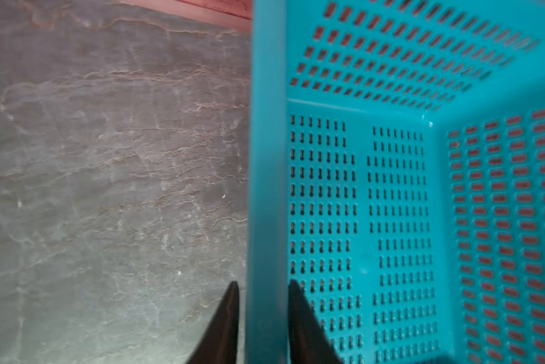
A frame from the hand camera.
Alignment to the teal basket located at <401, 153>, two components please: lateral and vertical. right 0.14 m; up 0.02 m
please estimate depth for the teal basket located at <401, 153> 0.19 m
